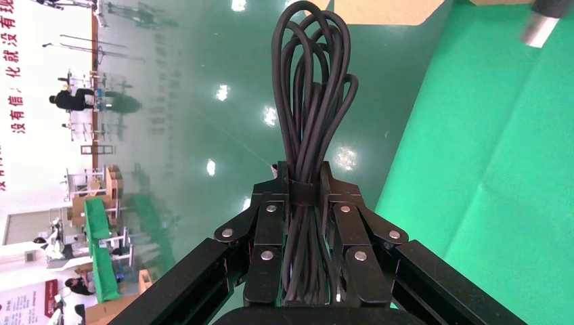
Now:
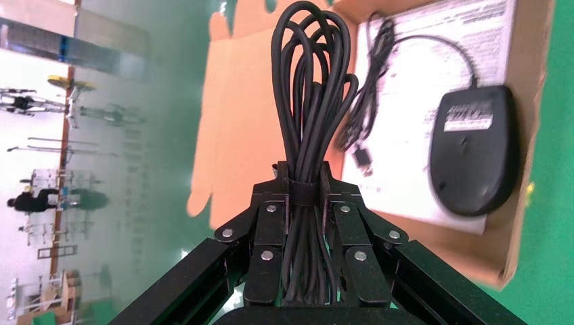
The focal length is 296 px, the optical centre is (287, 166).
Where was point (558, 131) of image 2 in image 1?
out of view
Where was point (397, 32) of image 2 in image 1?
out of view
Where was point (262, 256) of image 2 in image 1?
on the gripper
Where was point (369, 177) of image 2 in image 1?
out of view
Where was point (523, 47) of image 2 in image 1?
out of view
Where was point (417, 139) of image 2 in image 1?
out of view
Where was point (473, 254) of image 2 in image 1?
out of view
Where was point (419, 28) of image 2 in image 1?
out of view
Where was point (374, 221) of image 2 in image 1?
on the gripper
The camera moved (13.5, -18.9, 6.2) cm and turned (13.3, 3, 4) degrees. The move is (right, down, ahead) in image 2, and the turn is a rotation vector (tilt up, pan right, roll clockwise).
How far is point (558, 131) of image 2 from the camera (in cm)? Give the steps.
Same point in image 1: out of view, so can't triangulate
Depth by eye ≈ 19.3 cm
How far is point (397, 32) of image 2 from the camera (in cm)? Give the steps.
Same point in image 1: out of view, so can't triangulate
Depth by eye ≈ 27.2 cm
